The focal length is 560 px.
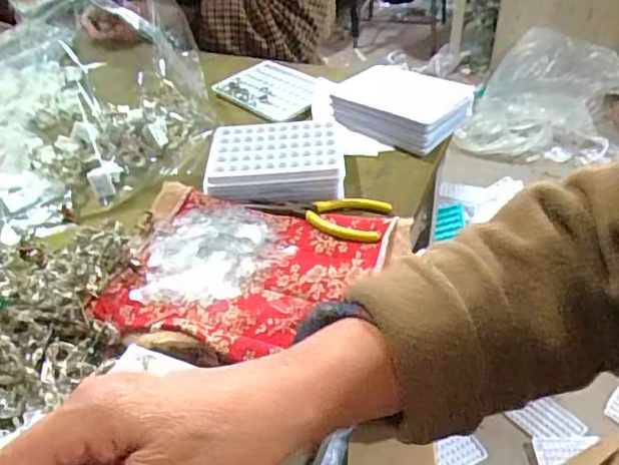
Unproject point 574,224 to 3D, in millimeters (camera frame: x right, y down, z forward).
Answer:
(132, -4, 279)

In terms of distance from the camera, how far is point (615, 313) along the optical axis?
26.7 centimetres

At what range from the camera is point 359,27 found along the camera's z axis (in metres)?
2.411

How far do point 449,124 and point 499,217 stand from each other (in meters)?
0.278

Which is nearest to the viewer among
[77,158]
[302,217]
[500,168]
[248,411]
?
[248,411]

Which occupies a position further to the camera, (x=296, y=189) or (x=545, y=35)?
(x=545, y=35)

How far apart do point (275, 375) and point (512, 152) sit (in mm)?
1627

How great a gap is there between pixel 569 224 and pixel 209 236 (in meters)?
0.282

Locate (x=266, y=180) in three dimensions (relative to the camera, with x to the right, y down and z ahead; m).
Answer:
(-0.038, -0.046, 0.502)

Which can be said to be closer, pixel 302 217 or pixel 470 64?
pixel 302 217

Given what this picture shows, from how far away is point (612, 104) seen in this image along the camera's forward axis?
1809 mm

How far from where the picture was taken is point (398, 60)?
2.315 meters

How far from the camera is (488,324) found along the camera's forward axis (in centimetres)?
25.3

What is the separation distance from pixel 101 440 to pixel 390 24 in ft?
8.050

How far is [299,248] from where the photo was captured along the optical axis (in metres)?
0.456

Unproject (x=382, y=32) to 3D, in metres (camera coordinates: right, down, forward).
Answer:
(0.312, -0.858, 2.407)

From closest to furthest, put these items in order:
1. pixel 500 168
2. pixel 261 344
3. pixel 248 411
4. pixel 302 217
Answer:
pixel 248 411, pixel 261 344, pixel 302 217, pixel 500 168

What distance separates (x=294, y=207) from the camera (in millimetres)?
498

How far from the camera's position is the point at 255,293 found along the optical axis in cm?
42.3

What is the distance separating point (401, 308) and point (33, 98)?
0.589 metres

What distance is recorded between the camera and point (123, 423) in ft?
0.690

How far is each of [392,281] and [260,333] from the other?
150mm

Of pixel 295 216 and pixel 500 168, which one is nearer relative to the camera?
pixel 295 216
